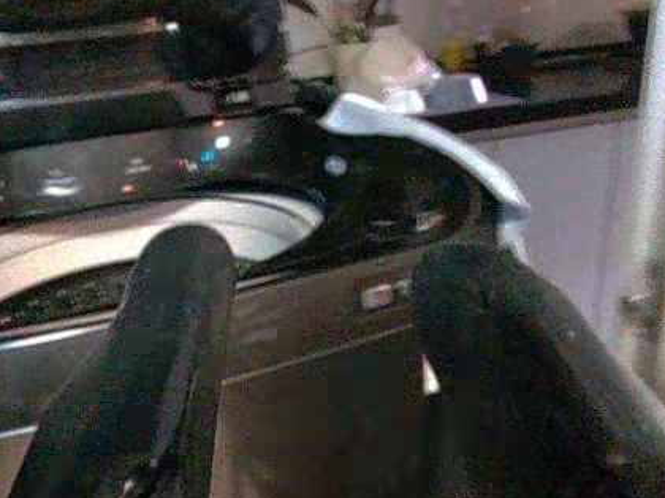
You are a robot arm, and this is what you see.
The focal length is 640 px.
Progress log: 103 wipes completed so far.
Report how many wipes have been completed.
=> 103 wipes
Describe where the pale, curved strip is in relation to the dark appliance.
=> The strip is along the right-hand edge of the dark appliance.
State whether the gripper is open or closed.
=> The gripper is open.
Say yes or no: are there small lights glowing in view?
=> Yes, there are.
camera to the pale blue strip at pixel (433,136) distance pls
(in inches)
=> Approx. 18.8 in
